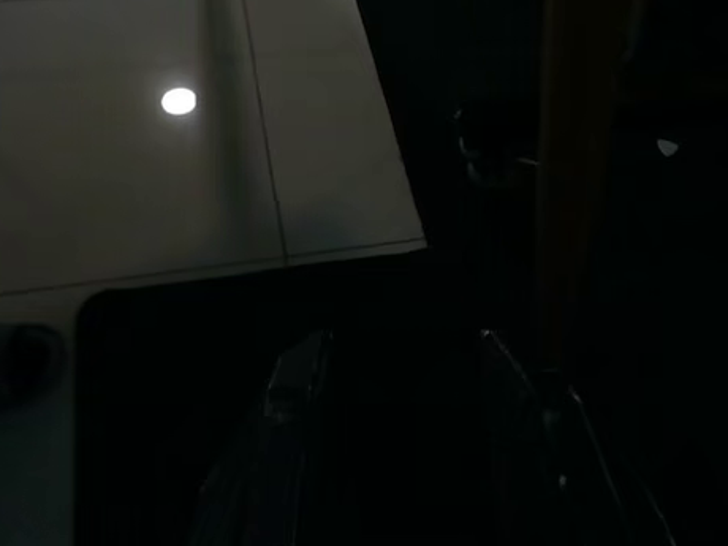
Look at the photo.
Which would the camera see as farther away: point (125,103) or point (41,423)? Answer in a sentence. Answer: Of point (125,103) and point (41,423), the more distant from the viewpoint is point (125,103).
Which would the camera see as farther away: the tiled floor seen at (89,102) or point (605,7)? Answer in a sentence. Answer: Of the tiled floor seen at (89,102) and point (605,7), the more distant from the viewpoint is the tiled floor seen at (89,102).
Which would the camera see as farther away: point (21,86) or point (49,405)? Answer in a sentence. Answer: Of point (21,86) and point (49,405), the more distant from the viewpoint is point (21,86).
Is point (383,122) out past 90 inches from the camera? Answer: No.
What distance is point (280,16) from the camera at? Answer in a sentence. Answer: The distance between the lens and point (280,16) is 43.5 inches.
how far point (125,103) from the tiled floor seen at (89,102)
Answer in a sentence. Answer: Between point (125,103) and the tiled floor seen at (89,102), the distance is 2.2 inches.
